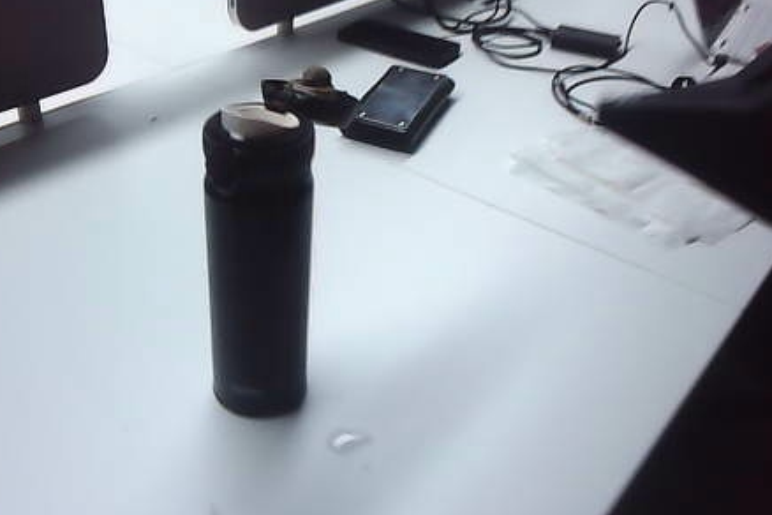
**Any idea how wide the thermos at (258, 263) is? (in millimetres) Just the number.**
60

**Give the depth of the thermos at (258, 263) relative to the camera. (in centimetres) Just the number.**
45.1

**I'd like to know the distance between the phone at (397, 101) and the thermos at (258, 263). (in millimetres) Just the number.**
475

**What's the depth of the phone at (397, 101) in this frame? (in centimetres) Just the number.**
87.9

